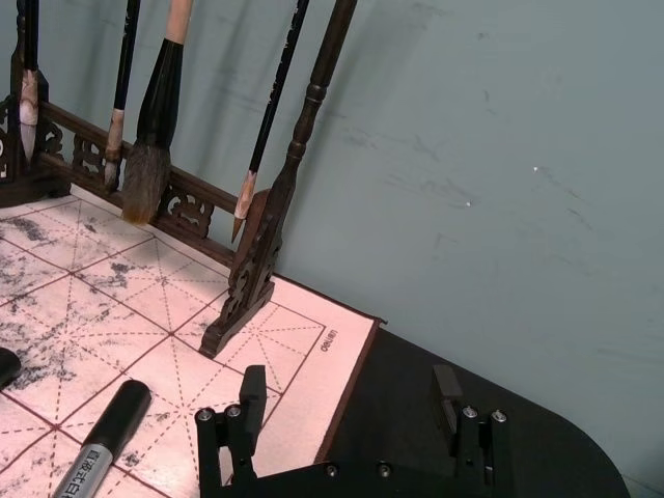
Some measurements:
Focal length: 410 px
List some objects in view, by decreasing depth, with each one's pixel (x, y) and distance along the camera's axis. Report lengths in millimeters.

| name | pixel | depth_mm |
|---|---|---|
| dark wooden brush stand | [70, 148] | 436 |
| calligraphy brush | [28, 112] | 330 |
| calligraphy brush | [113, 146] | 319 |
| calligraphy practice mat | [92, 301] | 315 |
| calligraphy brush | [147, 169] | 297 |
| black marker | [120, 419] | 229 |

